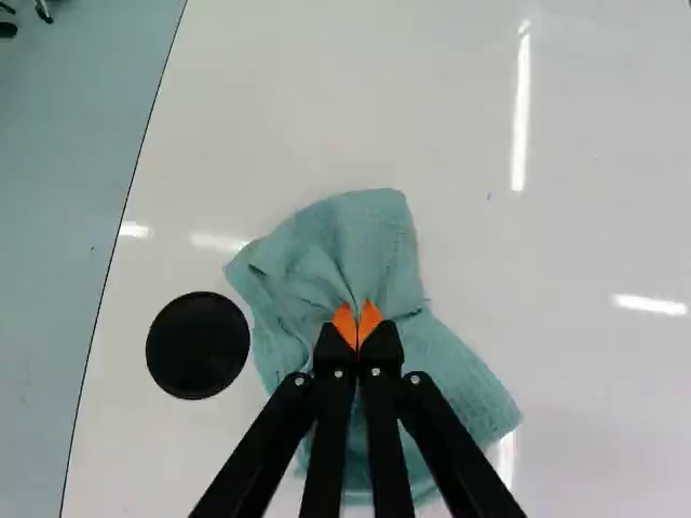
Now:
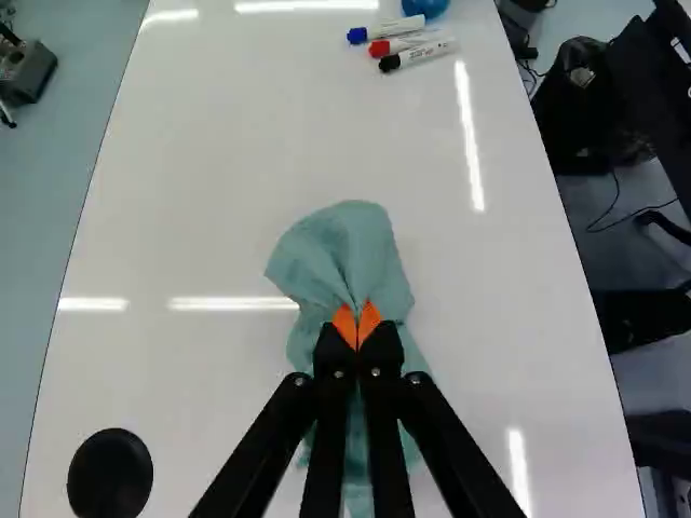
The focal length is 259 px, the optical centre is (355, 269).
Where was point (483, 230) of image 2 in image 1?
[641, 140]
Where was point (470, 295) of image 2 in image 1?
[621, 208]
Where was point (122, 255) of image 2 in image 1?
[217, 107]
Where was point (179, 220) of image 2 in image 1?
[285, 77]
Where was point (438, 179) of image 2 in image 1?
[594, 75]
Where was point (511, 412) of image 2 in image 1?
[651, 337]
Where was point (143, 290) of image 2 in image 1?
[242, 149]
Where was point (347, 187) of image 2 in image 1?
[487, 65]
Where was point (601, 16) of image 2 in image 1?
out of view
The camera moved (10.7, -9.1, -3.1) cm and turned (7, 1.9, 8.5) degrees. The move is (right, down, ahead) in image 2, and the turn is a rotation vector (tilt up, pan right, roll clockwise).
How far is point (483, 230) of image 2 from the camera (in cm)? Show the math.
In image 1: (641, 140)
Lens distortion: too large to triangulate
Depth ≈ 30.4 cm
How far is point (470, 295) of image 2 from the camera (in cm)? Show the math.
In image 1: (621, 208)
Lens distortion: too large to triangulate
Depth ≈ 28.2 cm
